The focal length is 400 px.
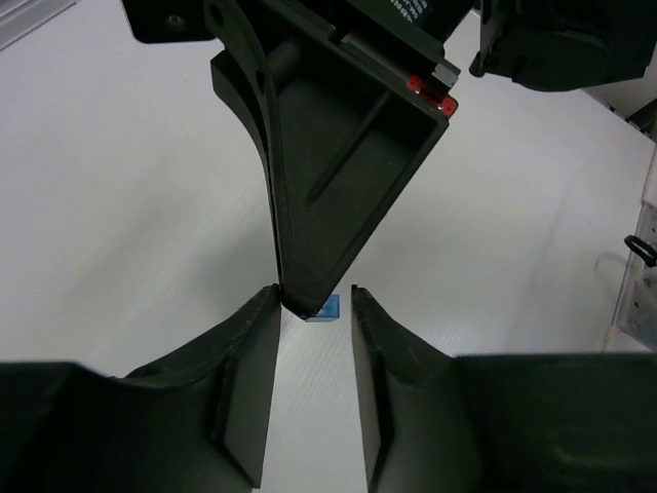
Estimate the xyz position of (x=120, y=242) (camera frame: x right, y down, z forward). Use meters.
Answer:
(-0.189, -0.004, 0.357)

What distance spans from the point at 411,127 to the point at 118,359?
1.001ft

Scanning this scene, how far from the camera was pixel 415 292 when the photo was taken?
0.415 metres

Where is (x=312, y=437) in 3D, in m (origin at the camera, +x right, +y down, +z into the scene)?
(-0.017, 0.163, 0.343)

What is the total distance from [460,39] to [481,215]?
0.275 m

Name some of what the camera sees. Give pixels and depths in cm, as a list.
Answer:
- blue lego (329, 306): 13.9 cm

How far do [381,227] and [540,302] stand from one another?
0.202 m

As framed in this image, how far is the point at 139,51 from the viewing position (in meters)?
0.428

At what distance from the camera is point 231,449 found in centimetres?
8.1

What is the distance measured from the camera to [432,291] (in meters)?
0.421

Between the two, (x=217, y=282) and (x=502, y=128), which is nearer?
(x=217, y=282)

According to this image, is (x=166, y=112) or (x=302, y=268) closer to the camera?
(x=302, y=268)

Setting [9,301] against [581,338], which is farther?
[581,338]

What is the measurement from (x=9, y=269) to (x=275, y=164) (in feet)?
1.032

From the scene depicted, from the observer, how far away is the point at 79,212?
35.7 cm

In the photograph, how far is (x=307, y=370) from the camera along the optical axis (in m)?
0.361

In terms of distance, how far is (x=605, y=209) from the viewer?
20.78 inches

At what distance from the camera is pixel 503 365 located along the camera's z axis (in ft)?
0.111
